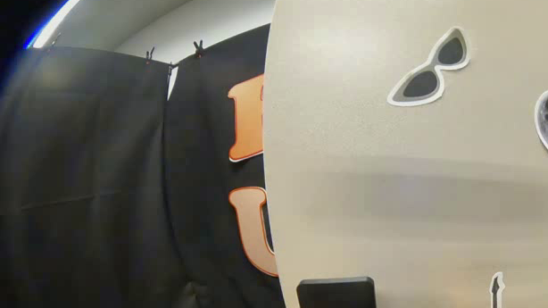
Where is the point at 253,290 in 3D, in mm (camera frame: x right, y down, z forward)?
(-86, 434, 769)

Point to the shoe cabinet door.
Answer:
(457, 191)

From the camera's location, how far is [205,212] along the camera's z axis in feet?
2.910

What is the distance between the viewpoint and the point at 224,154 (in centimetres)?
88.3

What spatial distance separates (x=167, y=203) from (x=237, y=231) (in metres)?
0.301

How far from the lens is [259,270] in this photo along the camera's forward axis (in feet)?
2.512

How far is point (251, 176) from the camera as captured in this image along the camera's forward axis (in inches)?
32.07

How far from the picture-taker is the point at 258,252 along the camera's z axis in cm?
77.1

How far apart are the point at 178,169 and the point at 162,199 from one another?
4.80 inches

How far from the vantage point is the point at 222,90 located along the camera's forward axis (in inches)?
37.20

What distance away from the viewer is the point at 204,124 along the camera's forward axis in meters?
0.954

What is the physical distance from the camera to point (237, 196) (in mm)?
832

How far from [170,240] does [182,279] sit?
0.145 metres

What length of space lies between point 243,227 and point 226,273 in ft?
0.609

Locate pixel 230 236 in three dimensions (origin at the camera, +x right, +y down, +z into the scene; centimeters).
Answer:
(-13.7, 26.0, 82.9)
